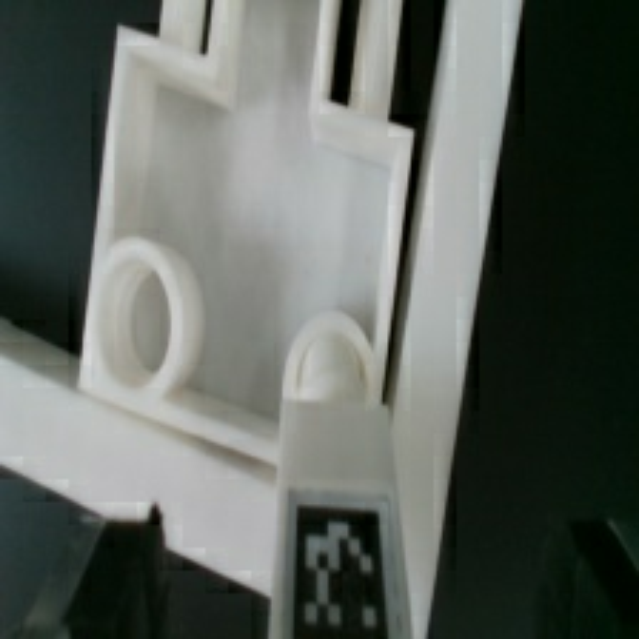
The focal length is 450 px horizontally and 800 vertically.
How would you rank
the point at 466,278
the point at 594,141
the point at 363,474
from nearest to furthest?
the point at 363,474, the point at 466,278, the point at 594,141

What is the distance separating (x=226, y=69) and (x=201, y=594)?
115mm

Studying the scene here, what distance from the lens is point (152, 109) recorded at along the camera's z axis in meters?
0.178

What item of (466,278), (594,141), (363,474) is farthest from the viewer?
(594,141)

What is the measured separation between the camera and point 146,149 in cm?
17.7

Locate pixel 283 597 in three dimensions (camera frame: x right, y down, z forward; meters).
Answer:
(-0.009, 0.035, 0.100)

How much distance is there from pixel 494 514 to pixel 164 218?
0.146 metres

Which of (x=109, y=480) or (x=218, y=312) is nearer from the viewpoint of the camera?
(x=109, y=480)

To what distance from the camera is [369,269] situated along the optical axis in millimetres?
176

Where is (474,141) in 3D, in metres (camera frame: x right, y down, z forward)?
(0.050, -0.032, 0.149)

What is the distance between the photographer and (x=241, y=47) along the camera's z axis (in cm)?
17.7

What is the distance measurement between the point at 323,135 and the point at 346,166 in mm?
13

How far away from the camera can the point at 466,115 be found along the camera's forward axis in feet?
0.488

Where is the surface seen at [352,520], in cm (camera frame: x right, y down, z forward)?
(0.7, 2.8, 11.0)

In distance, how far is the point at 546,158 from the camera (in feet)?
0.572

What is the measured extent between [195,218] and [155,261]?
0.092 feet

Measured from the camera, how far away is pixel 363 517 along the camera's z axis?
0.361 ft

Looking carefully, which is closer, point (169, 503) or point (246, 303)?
point (169, 503)

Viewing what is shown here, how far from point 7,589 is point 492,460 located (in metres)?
0.199

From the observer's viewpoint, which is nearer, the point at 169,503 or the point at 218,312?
the point at 169,503

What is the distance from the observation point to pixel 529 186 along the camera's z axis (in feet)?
0.574

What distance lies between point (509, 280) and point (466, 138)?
0.146ft

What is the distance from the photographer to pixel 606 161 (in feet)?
0.570
